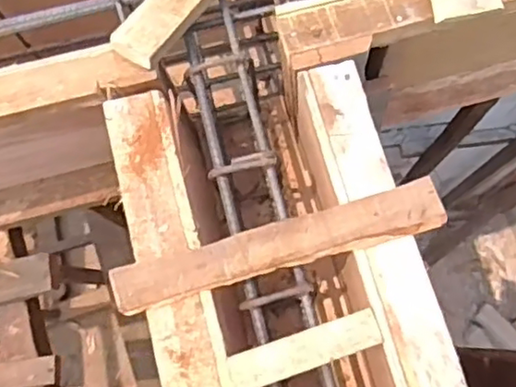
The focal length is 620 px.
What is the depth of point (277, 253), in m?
0.640
